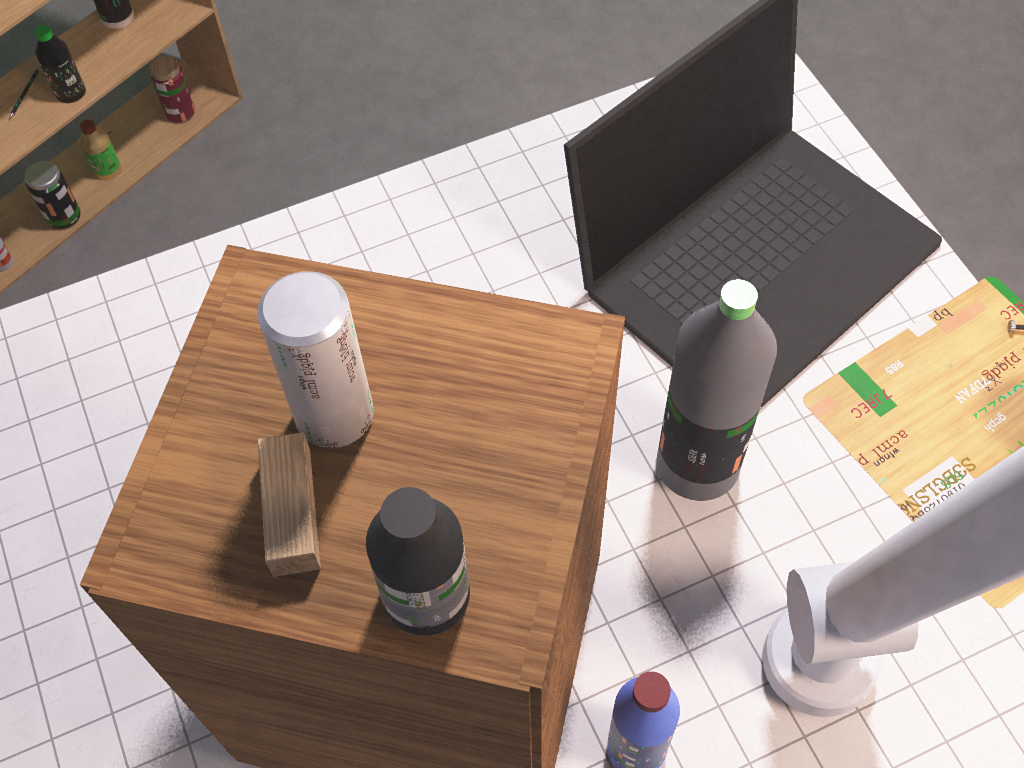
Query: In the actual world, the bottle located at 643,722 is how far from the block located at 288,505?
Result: 1.3 feet
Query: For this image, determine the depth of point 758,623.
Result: 3.9 feet
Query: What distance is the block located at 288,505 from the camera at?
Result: 2.5 feet
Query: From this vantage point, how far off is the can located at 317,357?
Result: 2.3 feet
